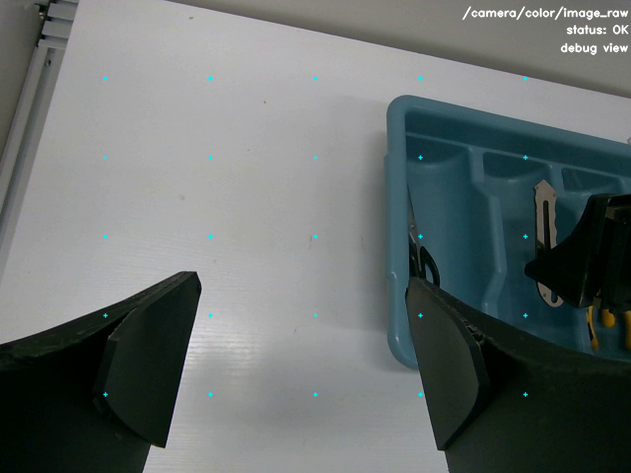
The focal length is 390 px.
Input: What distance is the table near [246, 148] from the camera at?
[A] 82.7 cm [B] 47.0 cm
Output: B
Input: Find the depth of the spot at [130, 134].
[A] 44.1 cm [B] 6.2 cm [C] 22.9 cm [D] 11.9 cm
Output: A
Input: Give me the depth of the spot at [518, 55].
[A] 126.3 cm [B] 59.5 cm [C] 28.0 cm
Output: B
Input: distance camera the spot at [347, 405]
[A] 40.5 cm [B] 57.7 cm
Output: A
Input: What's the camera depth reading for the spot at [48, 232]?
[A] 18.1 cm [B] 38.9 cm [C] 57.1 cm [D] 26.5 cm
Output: B
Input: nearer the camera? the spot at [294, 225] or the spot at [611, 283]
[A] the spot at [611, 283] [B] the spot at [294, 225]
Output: A
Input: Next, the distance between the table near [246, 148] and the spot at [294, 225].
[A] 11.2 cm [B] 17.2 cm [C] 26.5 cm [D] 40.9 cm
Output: A
